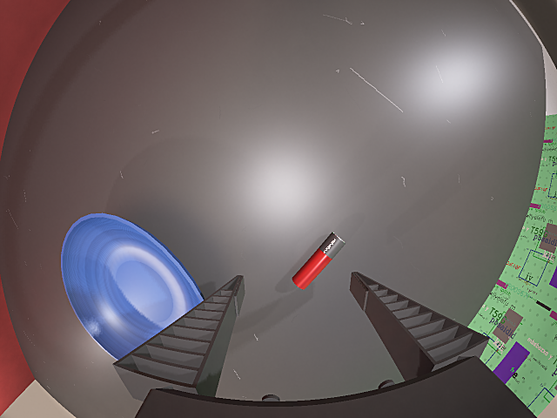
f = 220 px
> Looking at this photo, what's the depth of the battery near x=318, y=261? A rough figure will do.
about 16 centimeters
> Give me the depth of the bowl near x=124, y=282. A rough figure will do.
about 17 centimeters
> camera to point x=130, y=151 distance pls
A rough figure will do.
about 16 centimeters
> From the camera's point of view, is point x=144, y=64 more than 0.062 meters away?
yes
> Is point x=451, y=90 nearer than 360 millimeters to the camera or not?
yes
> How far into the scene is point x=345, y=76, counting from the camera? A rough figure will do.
about 15 centimeters
